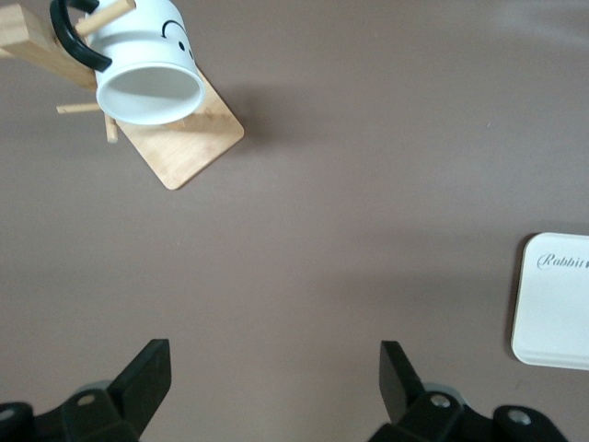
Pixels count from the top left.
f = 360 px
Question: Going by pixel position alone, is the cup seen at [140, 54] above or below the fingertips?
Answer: Above

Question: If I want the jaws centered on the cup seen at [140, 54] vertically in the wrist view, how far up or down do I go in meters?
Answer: 0.190 meters up

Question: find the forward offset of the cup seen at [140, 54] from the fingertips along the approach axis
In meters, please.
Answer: 0.144 meters

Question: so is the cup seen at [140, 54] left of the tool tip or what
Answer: Yes

